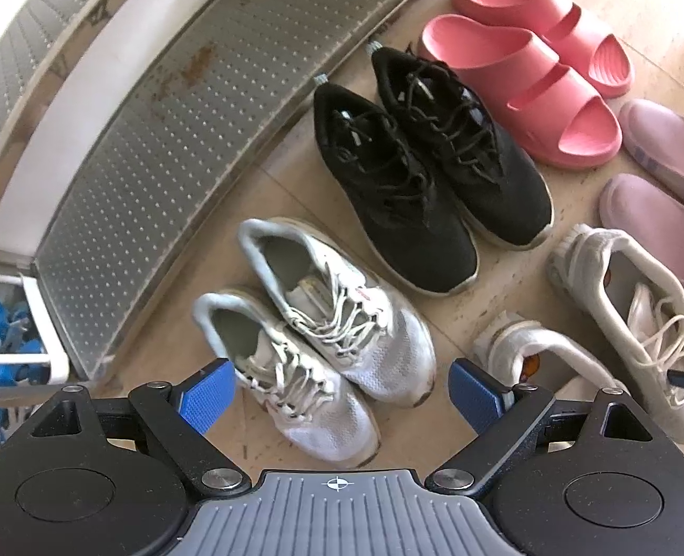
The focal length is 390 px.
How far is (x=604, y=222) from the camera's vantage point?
32.5 centimetres

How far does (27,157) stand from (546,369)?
2.426 ft

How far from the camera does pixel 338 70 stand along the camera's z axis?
443 millimetres

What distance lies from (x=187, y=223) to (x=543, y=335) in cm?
40.0

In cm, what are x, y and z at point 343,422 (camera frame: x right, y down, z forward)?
(0.1, 14.2, 36.6)

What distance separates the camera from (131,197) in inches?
19.02

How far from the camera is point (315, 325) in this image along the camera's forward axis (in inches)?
14.04

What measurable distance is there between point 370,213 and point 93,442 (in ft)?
1.052

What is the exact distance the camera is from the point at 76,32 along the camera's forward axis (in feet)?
0.596

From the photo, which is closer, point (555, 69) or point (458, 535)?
point (458, 535)

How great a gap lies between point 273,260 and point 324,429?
177mm

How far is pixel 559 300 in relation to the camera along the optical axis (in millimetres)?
350

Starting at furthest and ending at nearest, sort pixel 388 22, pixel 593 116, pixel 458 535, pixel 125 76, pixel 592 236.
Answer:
1. pixel 125 76
2. pixel 388 22
3. pixel 593 116
4. pixel 592 236
5. pixel 458 535

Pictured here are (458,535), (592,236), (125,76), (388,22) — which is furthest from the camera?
(125,76)

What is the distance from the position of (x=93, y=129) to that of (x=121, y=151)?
0.085 meters

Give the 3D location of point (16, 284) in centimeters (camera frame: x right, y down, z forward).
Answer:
(-58.2, 1.3, 51.4)

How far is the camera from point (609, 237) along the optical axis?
0.831ft

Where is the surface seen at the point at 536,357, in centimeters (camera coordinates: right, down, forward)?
(17.8, 7.3, 32.1)

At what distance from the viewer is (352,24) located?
403 millimetres

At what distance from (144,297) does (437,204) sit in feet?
1.218

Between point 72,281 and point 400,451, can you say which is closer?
point 400,451

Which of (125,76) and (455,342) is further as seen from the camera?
(125,76)

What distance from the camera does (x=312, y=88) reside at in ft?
1.365
